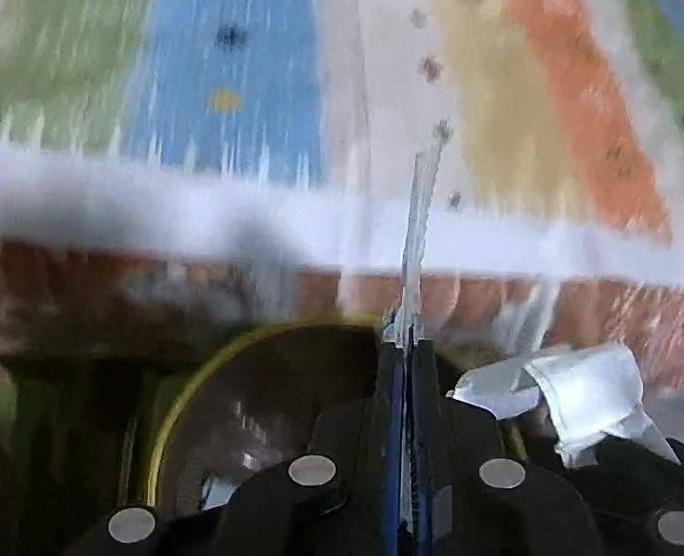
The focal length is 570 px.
<question>Please estimate how far the surface at 269,537 lies from the surface at 154,311.</question>
<answer>0.273 m</answer>
<question>How far is the surface at 10,481 from me, looking through this camera?</question>
<answer>Maybe 0.445 m.</answer>
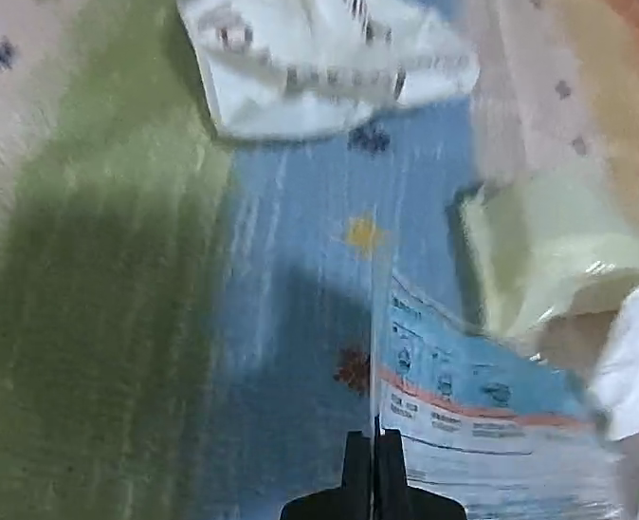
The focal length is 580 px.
<question>Please estimate how far the surface at 602,408 lies from the surface at 358,13.</question>
<answer>0.204 m</answer>
<question>How far is the surface at 410,286 from me, looking through this camera?</question>
<answer>Maybe 0.242 m.</answer>
